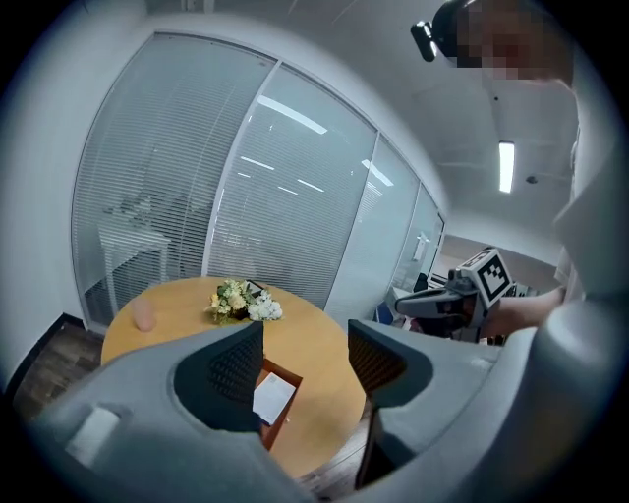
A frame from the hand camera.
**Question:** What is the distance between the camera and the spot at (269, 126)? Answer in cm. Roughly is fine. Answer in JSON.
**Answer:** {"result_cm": 79}

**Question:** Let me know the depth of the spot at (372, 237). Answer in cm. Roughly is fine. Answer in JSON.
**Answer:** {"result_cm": 154}

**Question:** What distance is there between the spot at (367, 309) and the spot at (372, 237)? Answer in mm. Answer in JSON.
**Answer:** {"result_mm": 1045}

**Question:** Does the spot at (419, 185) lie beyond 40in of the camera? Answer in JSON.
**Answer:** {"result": true}

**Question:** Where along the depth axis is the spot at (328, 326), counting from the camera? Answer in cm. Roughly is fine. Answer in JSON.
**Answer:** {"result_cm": 75}

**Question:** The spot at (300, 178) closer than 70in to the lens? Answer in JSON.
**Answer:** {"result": true}

